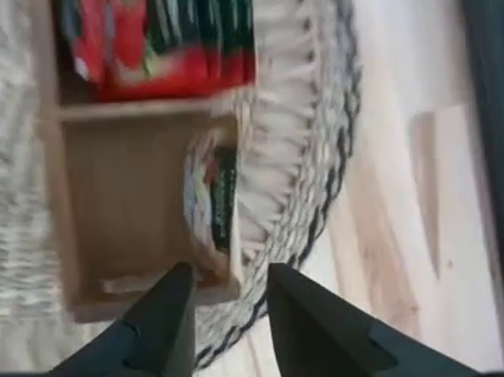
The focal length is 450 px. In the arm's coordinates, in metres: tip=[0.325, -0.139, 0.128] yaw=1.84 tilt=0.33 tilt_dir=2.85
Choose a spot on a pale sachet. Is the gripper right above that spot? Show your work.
Pale sachet: pixel (212, 187)
Where the gripper would land: (169, 220)
Gap right in the picture: about 0.013 m
Gap up in the picture: about 0.018 m
Picture right, in the arm's axes = (cos(yaw), sin(yaw)) = (cos(1.84), sin(1.84)) = (-0.266, 0.964)
Picture up, in the arm's axes = (-sin(yaw), cos(yaw)) = (-0.964, -0.266)
Move = gap right * picture right + gap up * picture up = 0.013 * (-0.266, 0.964) + 0.018 * (-0.964, -0.266) = (-0.021, 0.008) m
Goal = tip + move = (0.325, -0.139) + (-0.021, 0.008) = (0.304, -0.131) m
Length of the move = sqrt((-0.021)^2 + 0.008^2) = 0.022 m
Lined up (within 0.02 m)? 0.022 >= 0.02, so no
